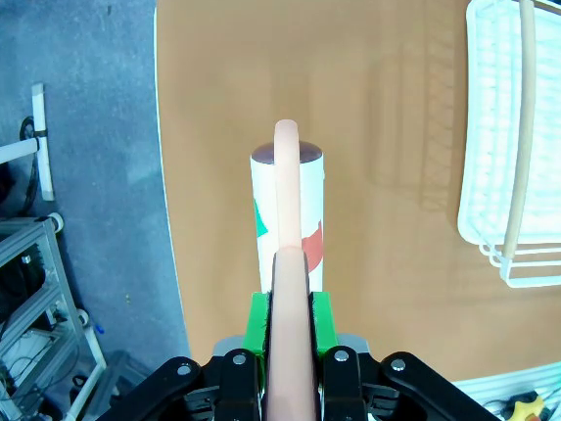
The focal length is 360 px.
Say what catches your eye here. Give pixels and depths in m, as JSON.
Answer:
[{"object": "roller", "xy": [288, 209], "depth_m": 0.157}]

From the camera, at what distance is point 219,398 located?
8.4 centimetres

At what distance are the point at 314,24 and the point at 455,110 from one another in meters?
0.193

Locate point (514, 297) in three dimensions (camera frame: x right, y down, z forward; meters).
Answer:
(0.355, 0.130, 0.446)

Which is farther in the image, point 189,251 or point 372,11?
point 189,251

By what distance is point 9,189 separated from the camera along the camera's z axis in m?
1.255

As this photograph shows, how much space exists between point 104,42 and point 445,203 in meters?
1.210

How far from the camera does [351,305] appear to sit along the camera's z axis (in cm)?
46.2

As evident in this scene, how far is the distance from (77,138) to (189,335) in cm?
103.4

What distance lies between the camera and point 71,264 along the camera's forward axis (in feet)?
4.387

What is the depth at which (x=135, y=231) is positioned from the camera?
126.8 cm

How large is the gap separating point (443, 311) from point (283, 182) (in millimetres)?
411

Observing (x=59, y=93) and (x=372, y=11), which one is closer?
(x=372, y=11)

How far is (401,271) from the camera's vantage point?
0.443 meters

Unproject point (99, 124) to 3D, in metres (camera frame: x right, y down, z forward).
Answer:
(-0.658, -0.314, 1.153)

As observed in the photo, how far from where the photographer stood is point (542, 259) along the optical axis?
426 mm

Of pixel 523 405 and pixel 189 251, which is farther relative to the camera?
pixel 523 405

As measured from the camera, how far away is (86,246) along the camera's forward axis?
1.305m
